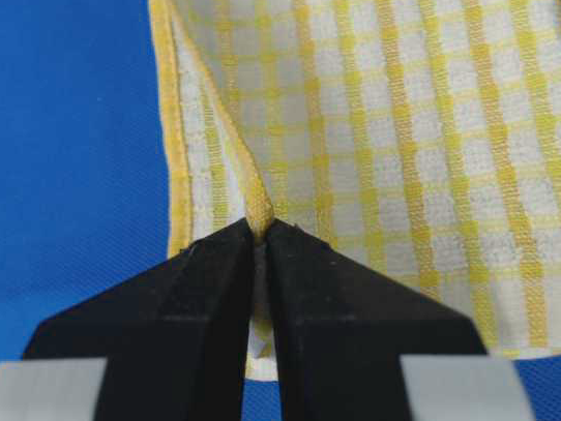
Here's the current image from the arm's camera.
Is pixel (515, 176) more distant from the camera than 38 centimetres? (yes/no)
No.

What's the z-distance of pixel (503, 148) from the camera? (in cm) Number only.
19.3

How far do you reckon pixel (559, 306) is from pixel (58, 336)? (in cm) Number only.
14.1

